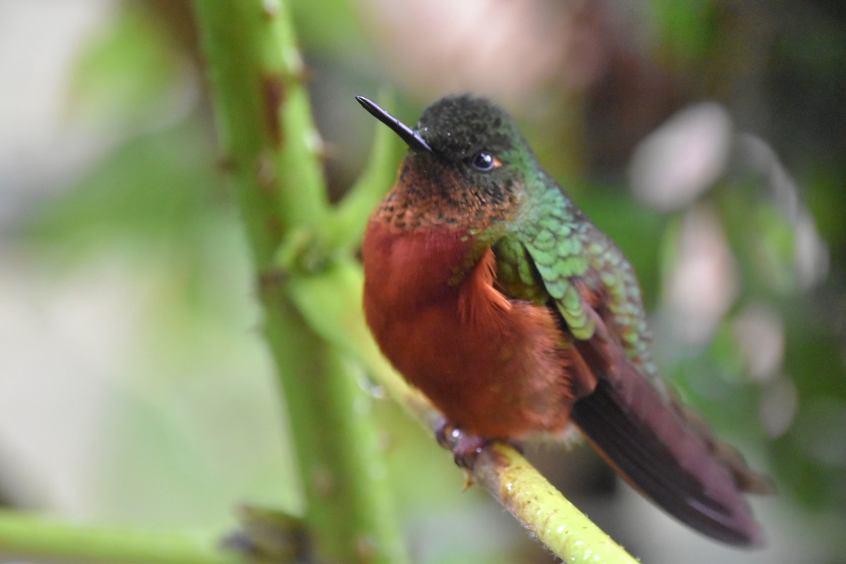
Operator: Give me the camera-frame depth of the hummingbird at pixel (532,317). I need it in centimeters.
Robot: 20.4cm.
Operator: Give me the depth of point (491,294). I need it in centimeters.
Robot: 19.8cm.
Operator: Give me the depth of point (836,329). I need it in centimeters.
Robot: 29.9cm.
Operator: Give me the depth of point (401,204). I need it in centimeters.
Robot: 21.2cm.
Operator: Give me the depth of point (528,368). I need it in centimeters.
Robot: 20.8cm.
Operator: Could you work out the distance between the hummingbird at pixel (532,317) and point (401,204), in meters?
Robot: 0.030m.
